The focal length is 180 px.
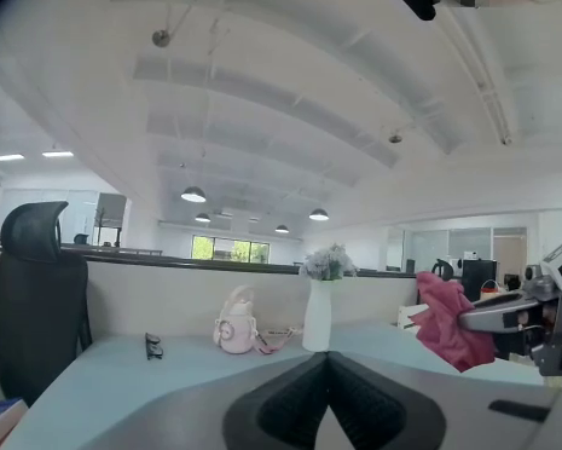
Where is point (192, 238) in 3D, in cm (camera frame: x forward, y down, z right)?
(559.5, 36.2, -272.7)

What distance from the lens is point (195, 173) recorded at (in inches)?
191.02

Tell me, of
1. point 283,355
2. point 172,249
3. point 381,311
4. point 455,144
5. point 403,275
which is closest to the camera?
point 283,355

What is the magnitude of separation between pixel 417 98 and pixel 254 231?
5.058 meters

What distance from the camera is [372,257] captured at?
4.215 metres

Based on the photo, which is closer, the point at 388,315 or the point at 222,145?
the point at 388,315

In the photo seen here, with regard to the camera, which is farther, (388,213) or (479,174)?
(388,213)

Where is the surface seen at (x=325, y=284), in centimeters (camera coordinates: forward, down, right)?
(53.3, 18.6, 13.6)

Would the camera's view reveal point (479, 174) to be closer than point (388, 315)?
No

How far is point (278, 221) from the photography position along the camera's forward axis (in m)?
5.854

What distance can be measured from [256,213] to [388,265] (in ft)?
13.911

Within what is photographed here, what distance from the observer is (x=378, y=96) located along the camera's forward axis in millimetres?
2309

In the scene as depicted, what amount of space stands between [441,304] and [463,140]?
4.100 meters

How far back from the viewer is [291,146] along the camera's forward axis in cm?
404.9

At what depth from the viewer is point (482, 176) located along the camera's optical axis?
1969 mm

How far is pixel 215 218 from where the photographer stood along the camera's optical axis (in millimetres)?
5993

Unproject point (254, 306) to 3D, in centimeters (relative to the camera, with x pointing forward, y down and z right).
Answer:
(63.7, 29.5, -10.7)

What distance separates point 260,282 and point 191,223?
577.7 centimetres

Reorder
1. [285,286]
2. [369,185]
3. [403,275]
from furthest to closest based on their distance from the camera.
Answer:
[369,185] > [403,275] > [285,286]

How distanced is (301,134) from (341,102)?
1.096 metres

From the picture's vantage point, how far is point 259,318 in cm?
63.4

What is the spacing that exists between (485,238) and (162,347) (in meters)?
5.162

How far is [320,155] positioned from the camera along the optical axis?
4127 millimetres
